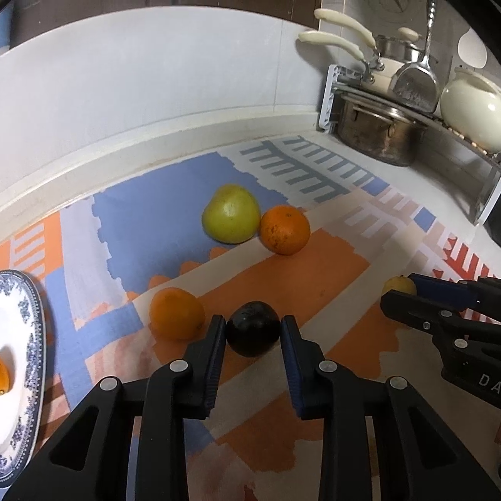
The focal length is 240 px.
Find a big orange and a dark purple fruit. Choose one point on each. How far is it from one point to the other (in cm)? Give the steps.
Big orange: at (284, 230), depth ≈ 17.7 cm
Dark purple fruit: at (252, 328), depth ≈ 10.7 cm
Difference across the image ≈ 6.0 cm
Depth difference = 17.7 − 10.7 = 7.0 cm
Distance = √(difference across the image² + depth difference²) = √(6.0² + 7.0²) = 9.2 cm
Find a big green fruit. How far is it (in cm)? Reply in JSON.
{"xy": [231, 214], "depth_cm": 17.4}
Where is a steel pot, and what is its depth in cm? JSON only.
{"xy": [378, 129], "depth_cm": 34.4}
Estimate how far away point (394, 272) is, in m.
0.19
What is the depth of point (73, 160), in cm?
22.2
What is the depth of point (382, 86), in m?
0.30
